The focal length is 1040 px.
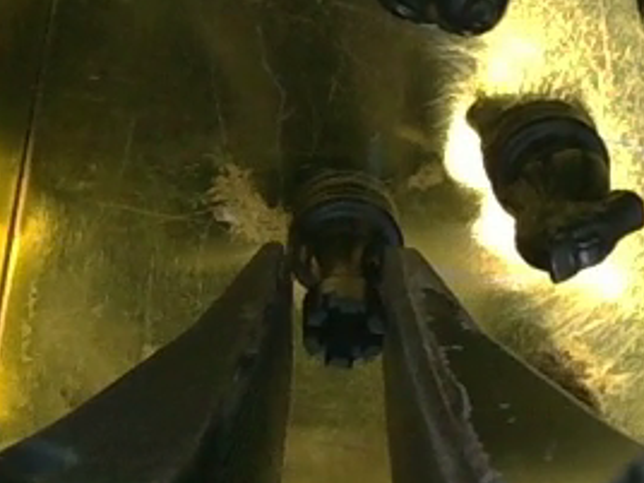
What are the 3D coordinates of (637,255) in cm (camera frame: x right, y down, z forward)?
(5.1, 0.2, 16.6)

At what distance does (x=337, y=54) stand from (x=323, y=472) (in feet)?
0.245

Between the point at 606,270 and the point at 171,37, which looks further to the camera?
the point at 606,270

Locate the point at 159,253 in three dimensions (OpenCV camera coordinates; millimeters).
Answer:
(-25, 2, 162)

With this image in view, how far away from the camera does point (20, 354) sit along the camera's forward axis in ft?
0.554

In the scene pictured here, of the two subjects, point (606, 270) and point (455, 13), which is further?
point (606, 270)

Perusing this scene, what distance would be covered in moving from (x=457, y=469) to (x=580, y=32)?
93mm

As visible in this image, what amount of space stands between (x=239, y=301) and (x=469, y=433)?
0.043 m

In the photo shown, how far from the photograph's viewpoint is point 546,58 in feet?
0.495

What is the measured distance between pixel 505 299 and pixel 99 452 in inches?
4.02

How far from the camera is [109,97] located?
15.0 cm

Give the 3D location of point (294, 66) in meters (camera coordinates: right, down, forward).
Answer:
(-0.004, -0.026, 0.149)

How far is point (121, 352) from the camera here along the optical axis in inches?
6.68

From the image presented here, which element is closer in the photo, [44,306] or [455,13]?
[455,13]

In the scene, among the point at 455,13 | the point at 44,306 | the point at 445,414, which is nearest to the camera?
the point at 445,414

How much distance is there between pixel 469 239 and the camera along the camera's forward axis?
16.4 cm

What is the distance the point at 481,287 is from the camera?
0.168 metres

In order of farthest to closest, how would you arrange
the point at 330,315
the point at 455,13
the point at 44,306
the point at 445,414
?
the point at 44,306 > the point at 330,315 > the point at 455,13 > the point at 445,414

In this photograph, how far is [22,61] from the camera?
144 millimetres

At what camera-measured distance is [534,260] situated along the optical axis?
0.132 meters

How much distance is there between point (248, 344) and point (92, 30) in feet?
0.203

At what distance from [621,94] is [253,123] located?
0.181 feet

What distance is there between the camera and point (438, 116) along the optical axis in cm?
15.4
